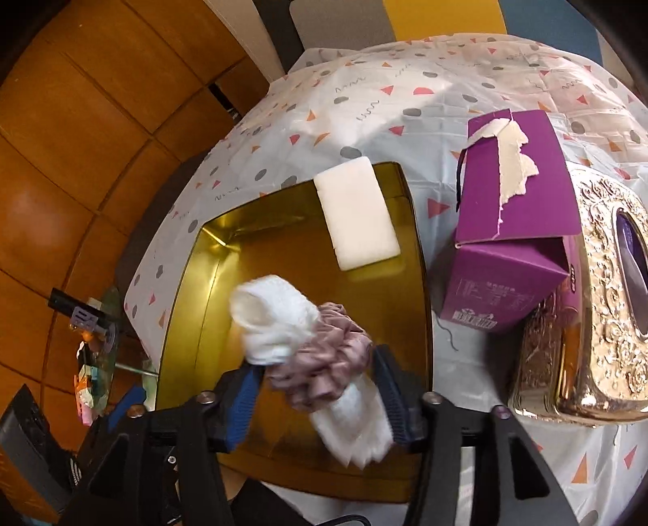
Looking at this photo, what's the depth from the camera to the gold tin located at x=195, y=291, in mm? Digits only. 305
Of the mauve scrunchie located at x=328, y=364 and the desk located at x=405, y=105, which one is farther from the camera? desk
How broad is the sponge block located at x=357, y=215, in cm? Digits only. 5.7
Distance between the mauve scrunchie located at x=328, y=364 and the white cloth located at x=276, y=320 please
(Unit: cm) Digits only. 2.8
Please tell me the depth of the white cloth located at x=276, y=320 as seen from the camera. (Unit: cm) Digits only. 10.0
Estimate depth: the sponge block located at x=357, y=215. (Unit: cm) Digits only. 21.4
